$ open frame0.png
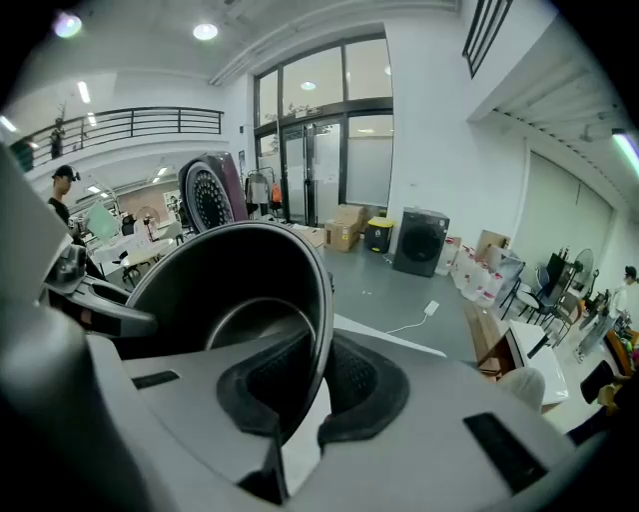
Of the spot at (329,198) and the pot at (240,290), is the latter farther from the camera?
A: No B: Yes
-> A: No
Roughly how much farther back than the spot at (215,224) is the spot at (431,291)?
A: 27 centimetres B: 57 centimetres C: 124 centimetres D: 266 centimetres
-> C: 124 centimetres
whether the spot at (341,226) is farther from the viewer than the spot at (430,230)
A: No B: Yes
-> B: Yes
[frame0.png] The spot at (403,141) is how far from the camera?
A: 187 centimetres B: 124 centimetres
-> A: 187 centimetres
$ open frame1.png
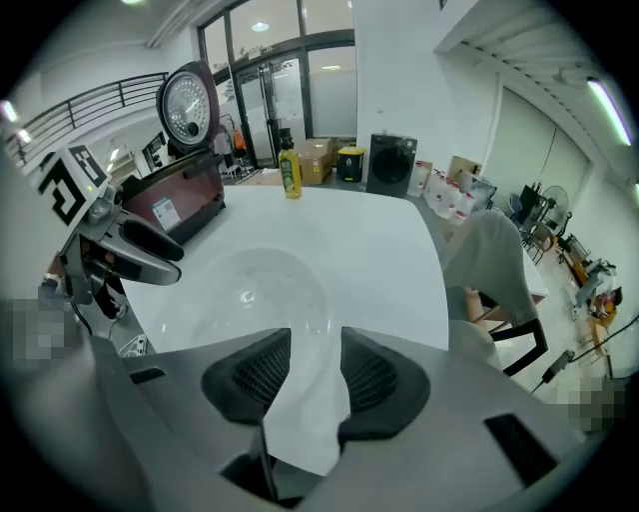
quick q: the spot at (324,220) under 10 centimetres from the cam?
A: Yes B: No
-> B: No
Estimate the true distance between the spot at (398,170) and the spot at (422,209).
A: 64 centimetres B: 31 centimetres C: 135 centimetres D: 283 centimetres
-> A: 64 centimetres
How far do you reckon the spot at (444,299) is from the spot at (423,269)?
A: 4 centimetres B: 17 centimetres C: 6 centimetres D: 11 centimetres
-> C: 6 centimetres
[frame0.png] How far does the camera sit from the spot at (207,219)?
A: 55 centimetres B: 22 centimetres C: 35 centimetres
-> C: 35 centimetres
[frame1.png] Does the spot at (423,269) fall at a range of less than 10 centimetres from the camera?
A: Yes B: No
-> B: No
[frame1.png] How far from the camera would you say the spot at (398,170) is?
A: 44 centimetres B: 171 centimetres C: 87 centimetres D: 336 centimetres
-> B: 171 centimetres
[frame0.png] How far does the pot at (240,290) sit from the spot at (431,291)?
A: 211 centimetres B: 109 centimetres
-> A: 211 centimetres
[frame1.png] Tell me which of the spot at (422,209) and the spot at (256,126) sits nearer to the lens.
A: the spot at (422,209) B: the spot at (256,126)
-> A: the spot at (422,209)
